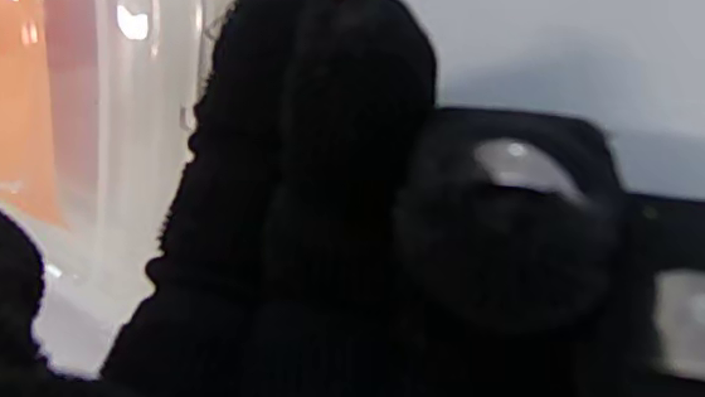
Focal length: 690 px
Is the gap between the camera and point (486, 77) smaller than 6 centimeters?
No
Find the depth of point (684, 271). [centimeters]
~6.5 centimeters
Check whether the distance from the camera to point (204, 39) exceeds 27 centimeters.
No
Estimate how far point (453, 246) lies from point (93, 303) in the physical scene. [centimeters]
~14.3 centimeters
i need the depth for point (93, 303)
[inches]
~7.3 inches
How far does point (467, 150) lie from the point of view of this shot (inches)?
~2.8 inches
